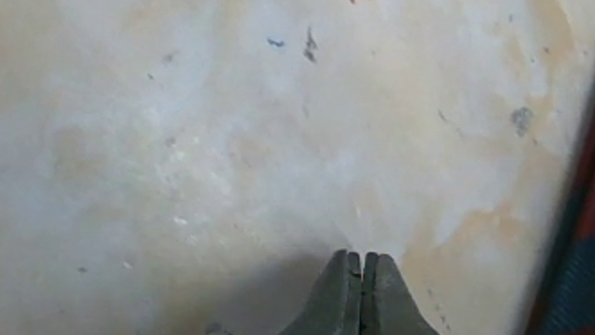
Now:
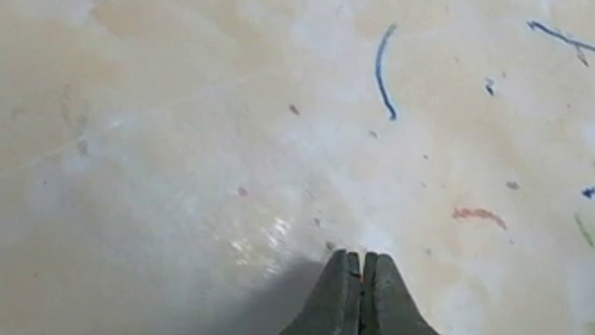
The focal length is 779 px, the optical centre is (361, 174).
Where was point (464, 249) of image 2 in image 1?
out of view
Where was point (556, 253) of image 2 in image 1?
out of view
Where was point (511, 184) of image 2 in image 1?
out of view
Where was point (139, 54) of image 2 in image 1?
out of view
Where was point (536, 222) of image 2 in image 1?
out of view
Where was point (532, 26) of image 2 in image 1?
out of view
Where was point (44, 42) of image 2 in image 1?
out of view
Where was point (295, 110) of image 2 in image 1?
out of view
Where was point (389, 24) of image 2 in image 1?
out of view
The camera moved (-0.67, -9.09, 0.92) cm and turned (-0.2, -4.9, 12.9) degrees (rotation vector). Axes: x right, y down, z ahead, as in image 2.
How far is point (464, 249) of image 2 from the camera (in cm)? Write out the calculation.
Same point in image 1: out of view, so can't triangulate
Depth ≈ 16.8 cm
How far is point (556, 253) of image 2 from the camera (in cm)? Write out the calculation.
Same point in image 1: out of view, so can't triangulate
Depth ≈ 17.9 cm
